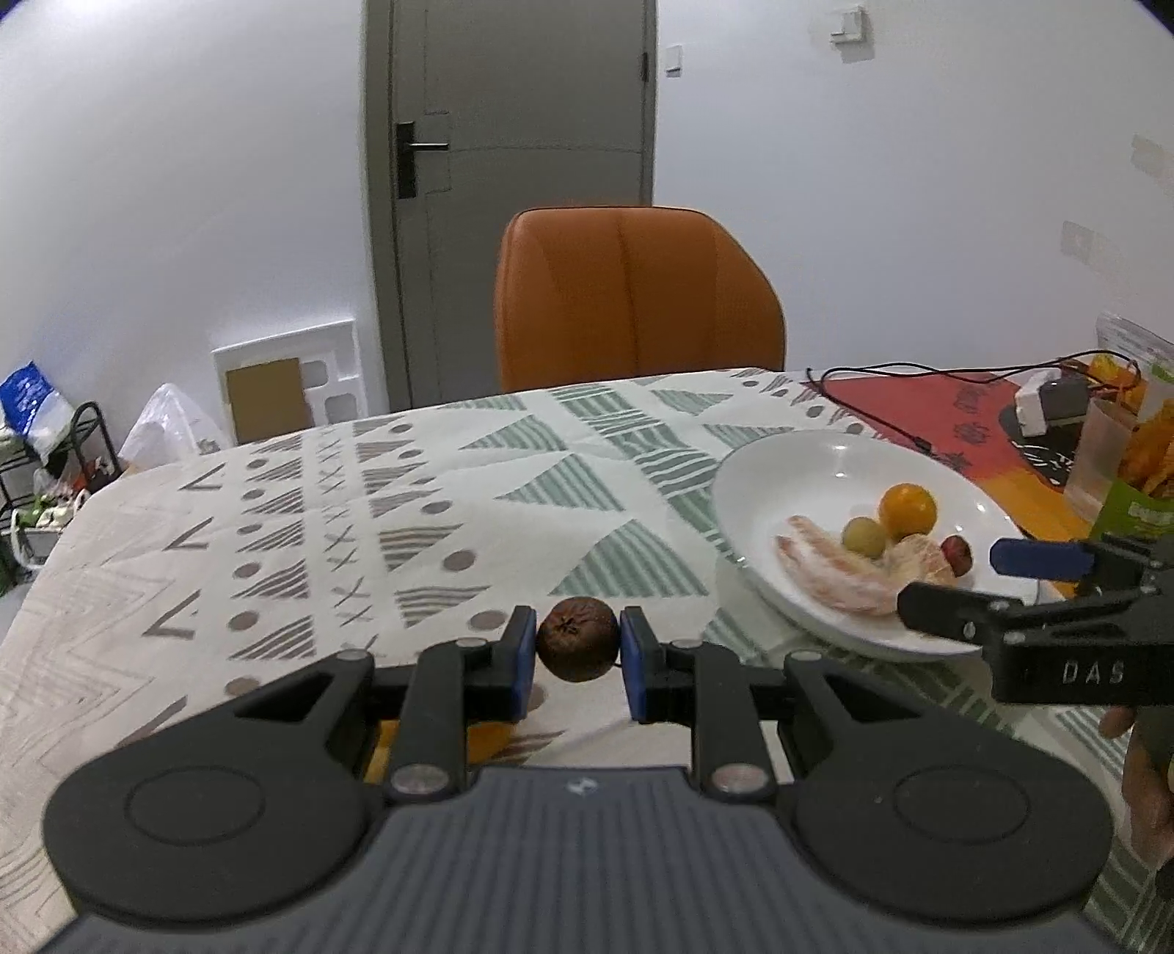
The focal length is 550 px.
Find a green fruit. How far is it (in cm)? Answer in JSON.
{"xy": [866, 538], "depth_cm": 28.3}
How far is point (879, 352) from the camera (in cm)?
95.7
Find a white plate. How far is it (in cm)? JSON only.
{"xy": [833, 478], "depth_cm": 34.8}
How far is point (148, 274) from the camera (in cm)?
113.8
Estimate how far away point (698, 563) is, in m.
0.297
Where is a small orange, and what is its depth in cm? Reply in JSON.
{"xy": [907, 508], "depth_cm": 29.2}
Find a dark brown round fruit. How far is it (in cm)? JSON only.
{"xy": [580, 630], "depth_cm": 13.4}
